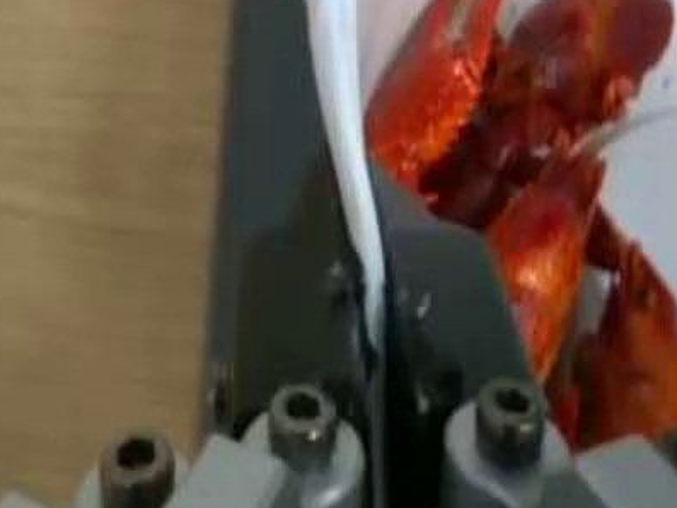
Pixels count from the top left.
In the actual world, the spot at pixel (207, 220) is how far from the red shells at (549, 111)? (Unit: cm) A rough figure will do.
9cm
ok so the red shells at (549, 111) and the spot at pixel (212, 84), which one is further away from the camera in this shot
The spot at pixel (212, 84)
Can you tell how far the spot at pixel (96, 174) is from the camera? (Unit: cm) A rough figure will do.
21cm
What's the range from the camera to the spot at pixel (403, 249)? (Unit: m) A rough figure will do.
0.12m
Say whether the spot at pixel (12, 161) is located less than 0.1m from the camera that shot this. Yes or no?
No
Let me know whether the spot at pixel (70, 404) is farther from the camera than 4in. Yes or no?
Yes
